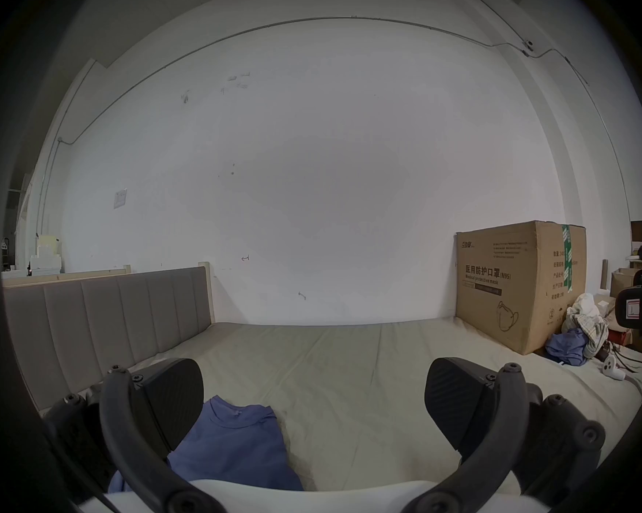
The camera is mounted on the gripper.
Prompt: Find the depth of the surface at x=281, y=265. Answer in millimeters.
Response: 1162mm

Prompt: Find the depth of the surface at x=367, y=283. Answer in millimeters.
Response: 1127mm

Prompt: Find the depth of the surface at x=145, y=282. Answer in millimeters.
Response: 662mm

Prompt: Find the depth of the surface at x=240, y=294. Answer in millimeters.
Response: 1183mm

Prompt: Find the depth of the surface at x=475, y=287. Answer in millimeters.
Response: 886mm

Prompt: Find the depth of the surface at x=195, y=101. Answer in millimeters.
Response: 1204mm

